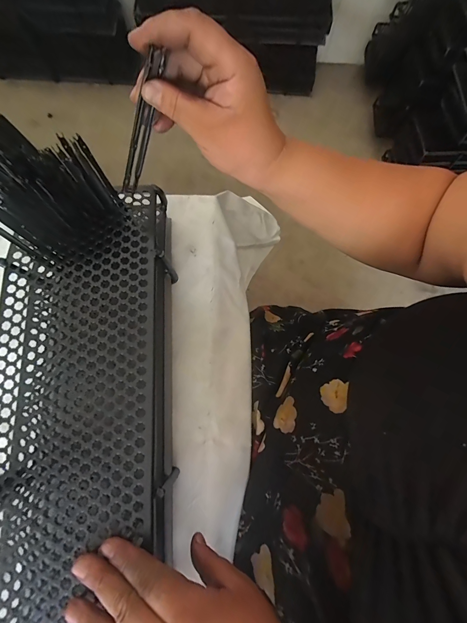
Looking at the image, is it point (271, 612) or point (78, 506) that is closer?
point (271, 612)

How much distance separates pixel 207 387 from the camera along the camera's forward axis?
0.337 m

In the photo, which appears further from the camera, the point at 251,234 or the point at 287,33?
the point at 287,33

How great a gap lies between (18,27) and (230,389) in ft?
4.206

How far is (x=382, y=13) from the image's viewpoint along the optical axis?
3.232ft

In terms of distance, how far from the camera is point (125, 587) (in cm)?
20.7

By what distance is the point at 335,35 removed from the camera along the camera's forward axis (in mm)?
1045

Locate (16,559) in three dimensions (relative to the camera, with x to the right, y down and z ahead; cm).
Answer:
(-16.9, 19.3, 23.0)

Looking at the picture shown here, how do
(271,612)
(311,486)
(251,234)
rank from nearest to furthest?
(271,612), (311,486), (251,234)

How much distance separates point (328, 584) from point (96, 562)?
183 millimetres

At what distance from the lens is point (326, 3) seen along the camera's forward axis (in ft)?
2.754

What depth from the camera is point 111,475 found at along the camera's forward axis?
9.59 inches

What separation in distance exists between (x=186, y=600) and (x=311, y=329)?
0.299 m

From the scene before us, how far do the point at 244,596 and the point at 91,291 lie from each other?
10.75 inches

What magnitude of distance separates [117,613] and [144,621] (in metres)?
0.023

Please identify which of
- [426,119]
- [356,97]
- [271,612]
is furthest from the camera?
[356,97]

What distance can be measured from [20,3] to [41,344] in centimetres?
115.7

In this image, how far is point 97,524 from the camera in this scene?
23.5 centimetres

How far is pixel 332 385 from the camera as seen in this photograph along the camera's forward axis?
0.977 feet

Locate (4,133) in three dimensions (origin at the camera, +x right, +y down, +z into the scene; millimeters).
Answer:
(-269, -210, 348)

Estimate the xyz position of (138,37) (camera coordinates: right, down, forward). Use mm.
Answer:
(-64, -183, 197)

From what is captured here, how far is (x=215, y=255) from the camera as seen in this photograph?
0.381 metres
